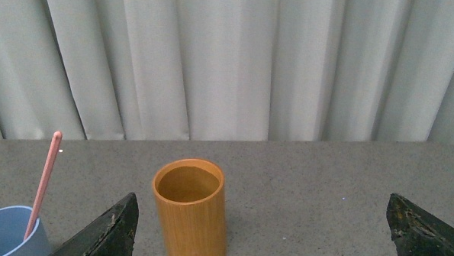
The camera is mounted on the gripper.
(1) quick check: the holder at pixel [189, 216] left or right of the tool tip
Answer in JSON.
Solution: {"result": "left"}
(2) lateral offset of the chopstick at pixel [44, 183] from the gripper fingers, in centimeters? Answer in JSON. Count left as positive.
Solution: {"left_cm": 18.4}
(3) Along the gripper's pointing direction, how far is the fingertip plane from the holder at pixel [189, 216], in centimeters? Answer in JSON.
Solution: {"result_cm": 16.0}
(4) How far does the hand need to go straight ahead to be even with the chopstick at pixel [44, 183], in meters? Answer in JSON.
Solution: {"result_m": 0.145}
